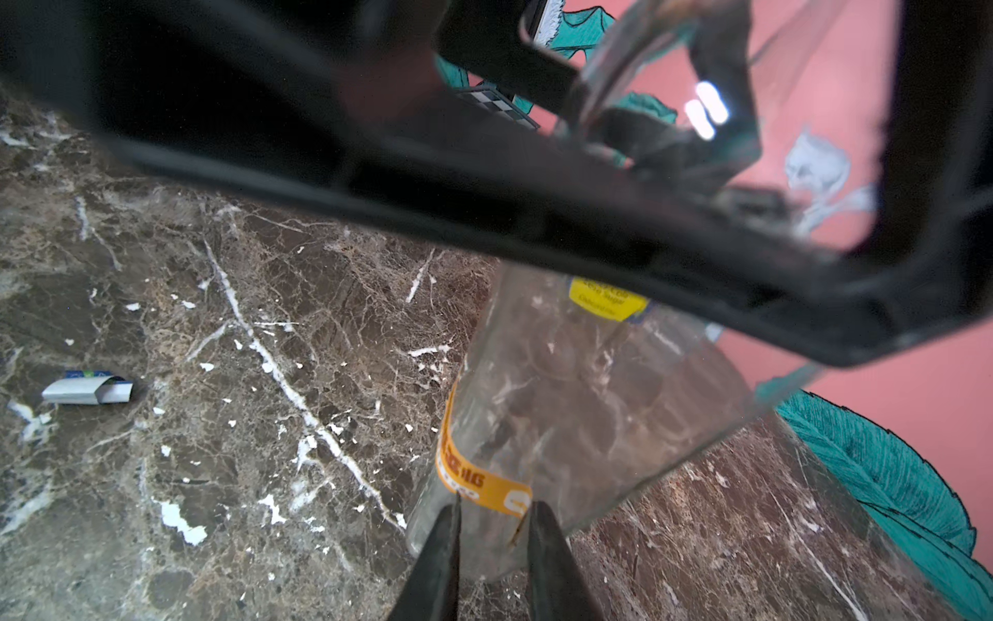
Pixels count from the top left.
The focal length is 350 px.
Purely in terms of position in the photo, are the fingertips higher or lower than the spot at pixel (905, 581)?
higher
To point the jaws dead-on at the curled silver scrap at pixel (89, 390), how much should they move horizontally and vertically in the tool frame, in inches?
9.1 in to the left; 1.3 in down
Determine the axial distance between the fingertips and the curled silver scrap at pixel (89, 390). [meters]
0.095 m
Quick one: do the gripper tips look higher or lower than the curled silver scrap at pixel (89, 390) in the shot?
lower
